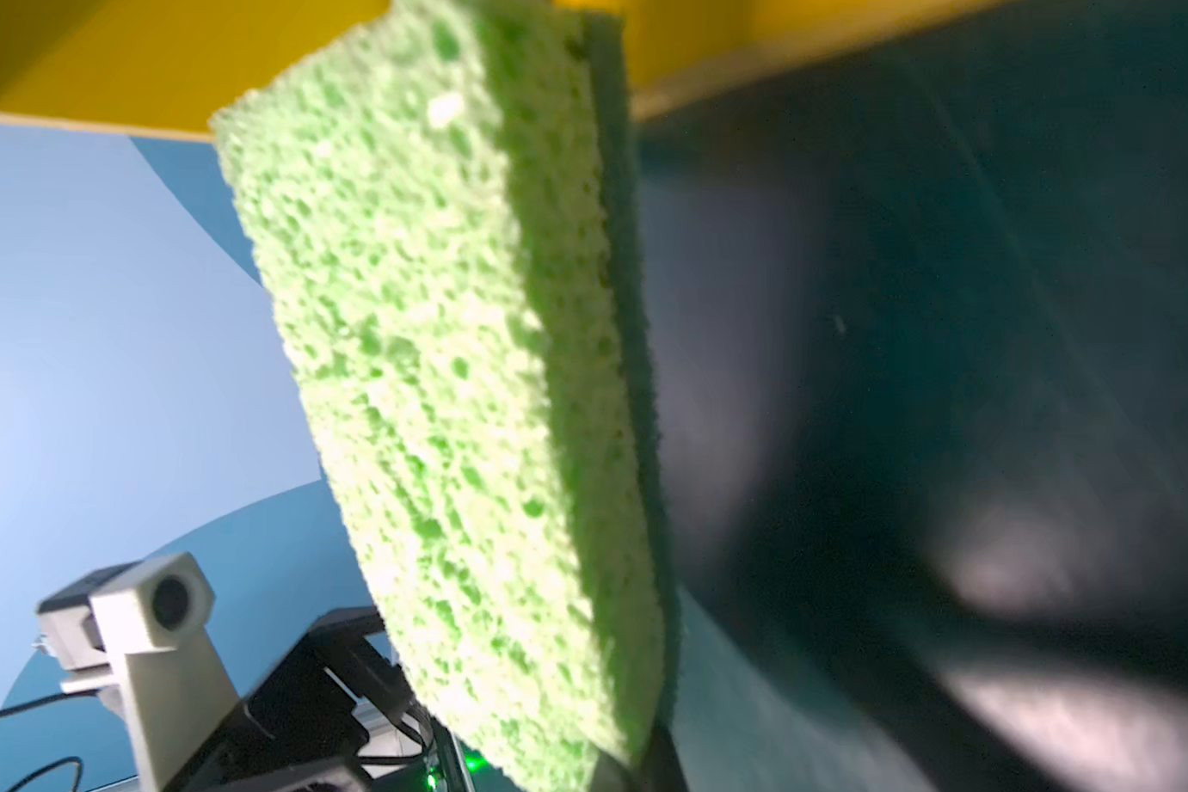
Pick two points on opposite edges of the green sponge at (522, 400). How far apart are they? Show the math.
True size: about 9.1 cm
Endpoints: (391, 12), (641, 751)
Size in pixels = sqrt((641 - 391)^2 + (751 - 12)^2) = 780 px
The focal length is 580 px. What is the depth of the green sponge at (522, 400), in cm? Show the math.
Depth = focal length * true size / size in pixels = 580 * 9.1 / 780 = 6.8 cm
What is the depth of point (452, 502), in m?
0.088
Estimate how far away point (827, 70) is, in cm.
8.8
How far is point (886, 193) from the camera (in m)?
0.082
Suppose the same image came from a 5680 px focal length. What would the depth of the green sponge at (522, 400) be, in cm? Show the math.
Depth = focal length * true size / size in pixels = 5680 * 9.1 / 780 = 66.3 cm
